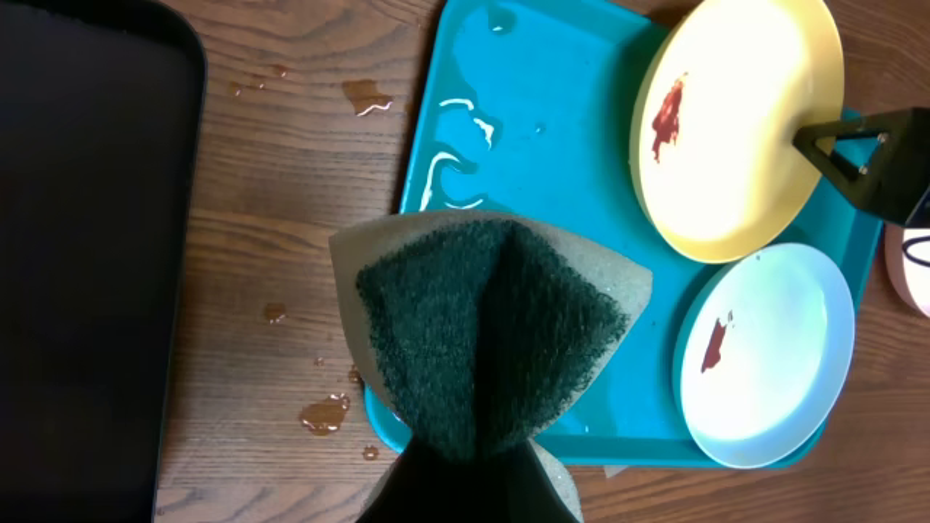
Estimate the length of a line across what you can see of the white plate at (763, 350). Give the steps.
Actual span ≈ 18.5 cm
Opposite edges: (711, 457), (815, 250)
Apparent span = √((815 − 711)² + (457 − 250)²) = 232 px
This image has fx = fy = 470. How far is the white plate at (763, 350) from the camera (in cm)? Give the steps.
Distance from the camera = focal length × actual span / apparent span = 470 × 18.5 / 232 = 37.5 cm
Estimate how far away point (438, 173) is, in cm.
28.7
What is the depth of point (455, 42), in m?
0.28
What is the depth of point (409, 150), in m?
0.28
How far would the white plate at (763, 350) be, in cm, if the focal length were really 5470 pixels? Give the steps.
Distance from the camera = focal length × actual span / apparent span = 5470 × 18.5 / 232 = 436.2 cm
